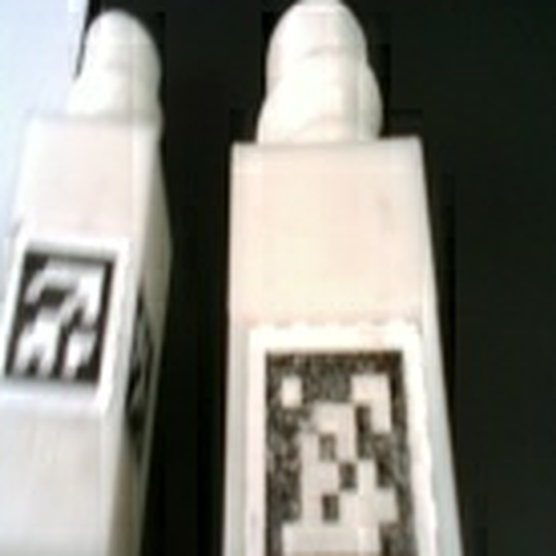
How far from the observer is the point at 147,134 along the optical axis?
0.491 ft

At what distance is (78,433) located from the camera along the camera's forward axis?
0.126 meters

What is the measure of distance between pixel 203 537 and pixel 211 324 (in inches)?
1.32

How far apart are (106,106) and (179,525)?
60 mm

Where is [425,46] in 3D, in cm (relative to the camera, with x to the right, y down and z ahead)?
(4.7, -4.1, 20.3)

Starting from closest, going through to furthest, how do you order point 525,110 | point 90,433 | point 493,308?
point 90,433, point 493,308, point 525,110

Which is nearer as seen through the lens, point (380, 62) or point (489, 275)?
point (489, 275)

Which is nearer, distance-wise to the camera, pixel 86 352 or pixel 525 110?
pixel 86 352

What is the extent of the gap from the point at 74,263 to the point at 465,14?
0.438 feet

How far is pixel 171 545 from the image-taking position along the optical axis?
0.490 ft

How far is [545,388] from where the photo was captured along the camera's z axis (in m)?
0.166

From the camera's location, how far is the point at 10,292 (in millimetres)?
136

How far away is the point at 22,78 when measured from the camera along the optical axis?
192 millimetres

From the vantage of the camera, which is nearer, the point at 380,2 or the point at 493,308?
the point at 493,308

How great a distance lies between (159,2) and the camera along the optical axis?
204 mm

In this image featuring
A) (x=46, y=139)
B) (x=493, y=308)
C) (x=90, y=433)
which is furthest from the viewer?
(x=493, y=308)

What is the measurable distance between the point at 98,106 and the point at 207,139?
0.123 ft

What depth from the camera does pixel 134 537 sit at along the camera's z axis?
143mm

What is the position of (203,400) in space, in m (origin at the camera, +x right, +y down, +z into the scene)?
(-0.019, 0.018, 0.162)

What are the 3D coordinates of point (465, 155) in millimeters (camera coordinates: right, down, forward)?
(56, -21, 190)

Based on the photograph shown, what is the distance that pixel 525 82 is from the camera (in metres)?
0.199

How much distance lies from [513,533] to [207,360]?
8.1 centimetres

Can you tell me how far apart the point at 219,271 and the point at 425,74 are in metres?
0.075
